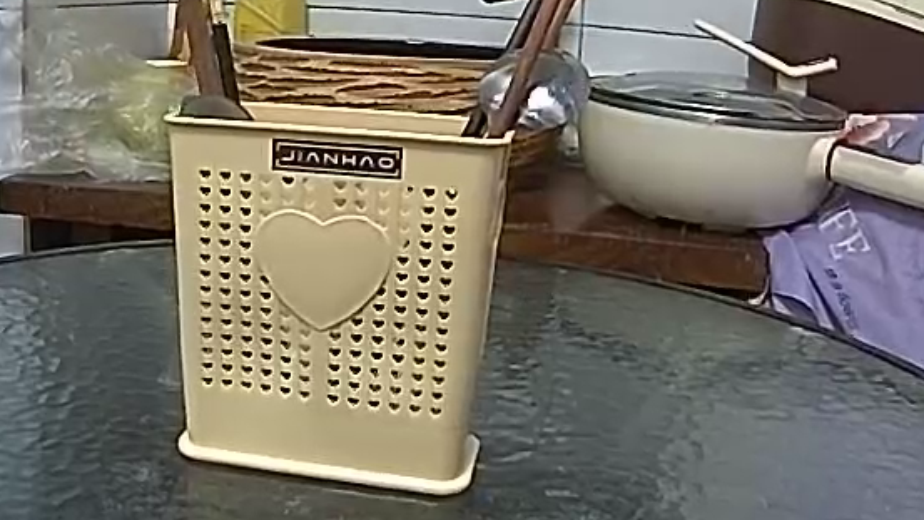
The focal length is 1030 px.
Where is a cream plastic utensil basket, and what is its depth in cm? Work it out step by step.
Pixel: (331, 236)
Endpoints: (179, 276), (488, 310)
Size in pixels = sqrt((488 - 179)^2 + (310 - 276)^2) = 311 px
Actual size: about 13.3 cm
Distance from the camera = focal length * actual size / size in pixels = 1030 * 13.3 / 311 = 44.0 cm
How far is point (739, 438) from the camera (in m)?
0.504
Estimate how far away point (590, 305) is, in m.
0.725
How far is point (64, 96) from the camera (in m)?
1.083
